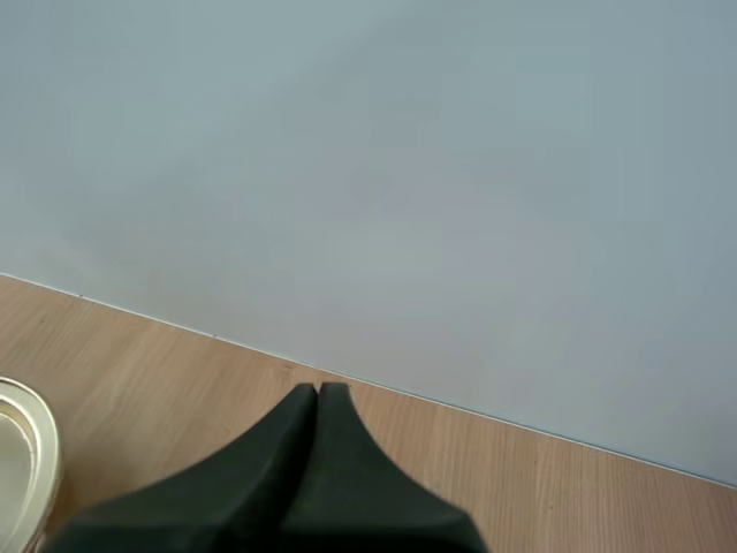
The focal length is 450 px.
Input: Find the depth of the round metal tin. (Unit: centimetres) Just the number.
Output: 25.5
